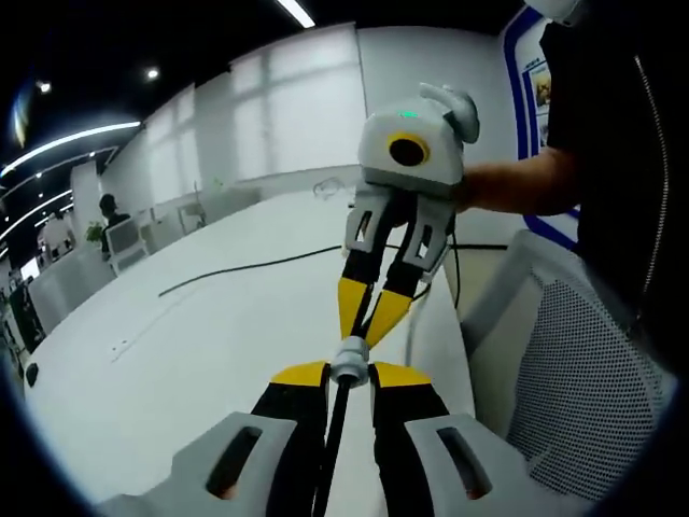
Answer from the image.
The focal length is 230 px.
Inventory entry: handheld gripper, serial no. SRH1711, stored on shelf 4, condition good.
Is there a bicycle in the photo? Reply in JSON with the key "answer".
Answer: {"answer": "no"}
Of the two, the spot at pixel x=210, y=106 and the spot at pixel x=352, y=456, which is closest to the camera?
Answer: The spot at pixel x=352, y=456
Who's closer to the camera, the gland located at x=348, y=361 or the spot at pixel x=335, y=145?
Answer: The gland located at x=348, y=361
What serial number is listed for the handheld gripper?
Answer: SRH1711
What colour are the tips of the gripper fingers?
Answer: The tips of the gripper fingers are yellow.
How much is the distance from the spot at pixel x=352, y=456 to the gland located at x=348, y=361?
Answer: 0.13 meters
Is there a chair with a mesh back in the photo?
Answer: Yes, there is a chair with a mesh back on the right.
